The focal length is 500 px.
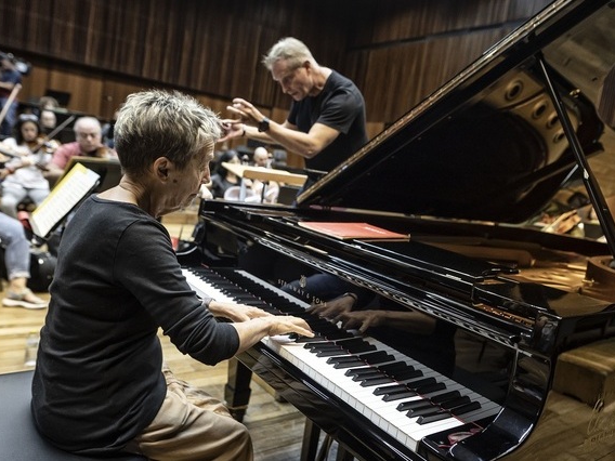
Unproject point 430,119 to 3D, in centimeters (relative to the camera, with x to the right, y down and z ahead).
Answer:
(41, -37, 166)

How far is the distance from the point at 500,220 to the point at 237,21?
11.3 metres

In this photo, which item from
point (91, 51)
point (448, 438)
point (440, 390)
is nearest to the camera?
point (448, 438)

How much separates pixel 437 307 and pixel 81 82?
11822 mm

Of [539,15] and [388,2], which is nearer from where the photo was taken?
[539,15]

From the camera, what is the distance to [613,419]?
3.79 feet

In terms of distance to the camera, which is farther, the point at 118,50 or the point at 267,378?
the point at 118,50

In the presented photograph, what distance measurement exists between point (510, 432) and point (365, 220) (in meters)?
1.61

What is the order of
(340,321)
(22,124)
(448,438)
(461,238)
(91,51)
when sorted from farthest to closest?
1. (91,51)
2. (22,124)
3. (461,238)
4. (340,321)
5. (448,438)

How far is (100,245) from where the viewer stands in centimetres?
115

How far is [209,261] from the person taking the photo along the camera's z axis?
2.21 metres

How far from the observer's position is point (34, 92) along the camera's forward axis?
10815 millimetres

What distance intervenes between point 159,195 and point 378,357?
0.72 meters

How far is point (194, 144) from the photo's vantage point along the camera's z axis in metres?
1.21

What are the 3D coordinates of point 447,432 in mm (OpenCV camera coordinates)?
(301, 433, 1057)

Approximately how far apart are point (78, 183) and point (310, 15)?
11797 mm

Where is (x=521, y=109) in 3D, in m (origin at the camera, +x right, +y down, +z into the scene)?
(0.86, -0.49, 1.97)

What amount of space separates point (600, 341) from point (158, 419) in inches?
43.2

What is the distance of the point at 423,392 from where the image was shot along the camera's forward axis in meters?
1.23

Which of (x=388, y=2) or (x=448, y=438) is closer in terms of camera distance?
(x=448, y=438)

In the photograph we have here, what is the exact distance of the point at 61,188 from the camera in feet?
10.7

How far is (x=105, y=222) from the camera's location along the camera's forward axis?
1.15 metres

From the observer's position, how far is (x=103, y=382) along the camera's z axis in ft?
3.96
